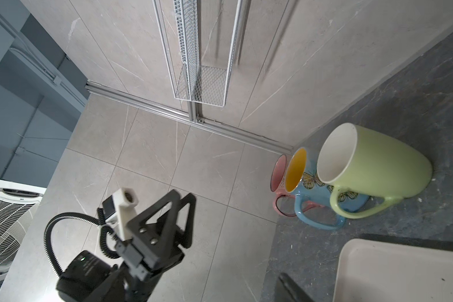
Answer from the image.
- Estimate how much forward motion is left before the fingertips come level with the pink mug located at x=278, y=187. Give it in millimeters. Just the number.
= 302
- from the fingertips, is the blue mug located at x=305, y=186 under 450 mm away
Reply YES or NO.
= YES
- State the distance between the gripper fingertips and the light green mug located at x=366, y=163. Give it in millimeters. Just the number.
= 258
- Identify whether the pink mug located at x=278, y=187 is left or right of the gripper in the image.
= right
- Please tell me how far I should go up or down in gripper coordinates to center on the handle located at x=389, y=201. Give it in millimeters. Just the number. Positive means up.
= -66
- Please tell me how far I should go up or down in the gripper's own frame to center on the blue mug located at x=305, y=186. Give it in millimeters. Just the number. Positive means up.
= -86
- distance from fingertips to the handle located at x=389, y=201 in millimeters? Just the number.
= 308
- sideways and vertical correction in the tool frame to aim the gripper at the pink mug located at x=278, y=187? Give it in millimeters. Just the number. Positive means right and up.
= [178, -137]
